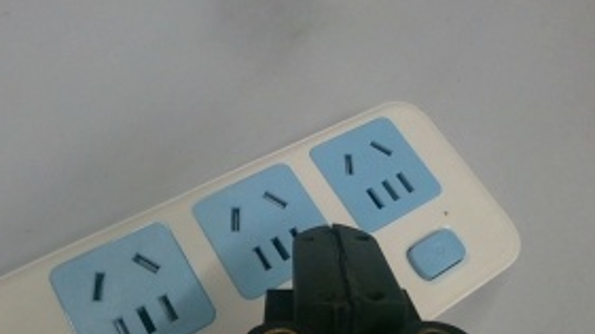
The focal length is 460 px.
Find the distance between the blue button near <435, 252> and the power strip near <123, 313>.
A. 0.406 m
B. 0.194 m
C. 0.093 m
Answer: C
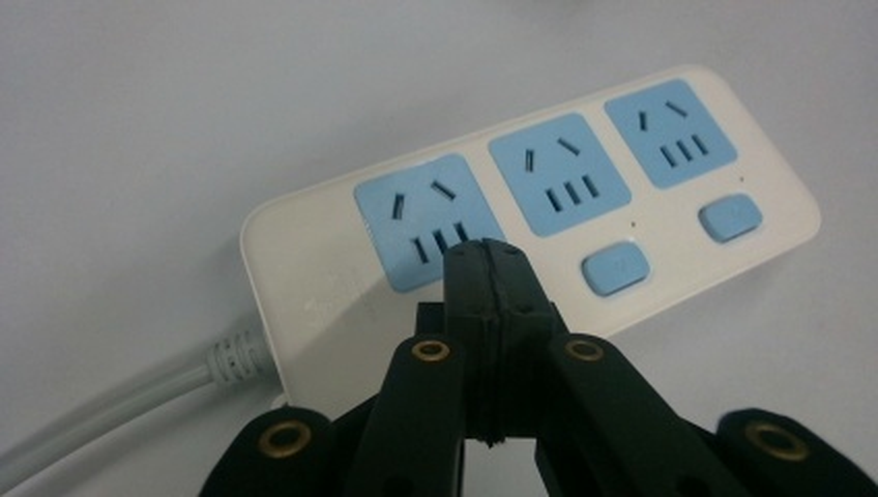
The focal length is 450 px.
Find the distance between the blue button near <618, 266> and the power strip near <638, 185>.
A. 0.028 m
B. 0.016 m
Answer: A
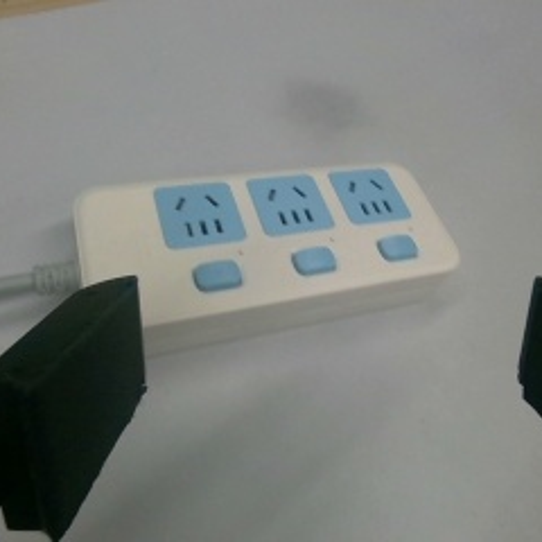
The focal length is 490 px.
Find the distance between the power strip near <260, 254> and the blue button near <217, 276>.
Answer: 0.022 m
